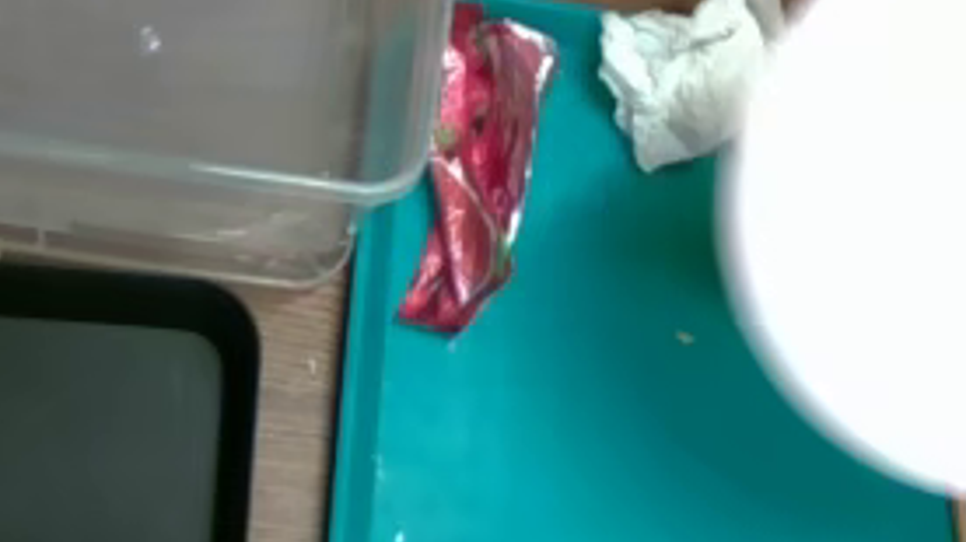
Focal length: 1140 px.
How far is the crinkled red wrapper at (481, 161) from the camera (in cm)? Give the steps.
Actual size ~ 13.1 cm
Endpoints: (451, 334), (507, 20)
Apparent size = sqrt((507 - 451)**2 + (334 - 20)**2) = 319 px
Depth = focal length * actual size / apparent size = 1140 * 13.1 / 319 = 46.8 cm
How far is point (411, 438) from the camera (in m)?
0.439
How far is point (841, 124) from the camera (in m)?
0.366
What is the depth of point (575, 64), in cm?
49.9
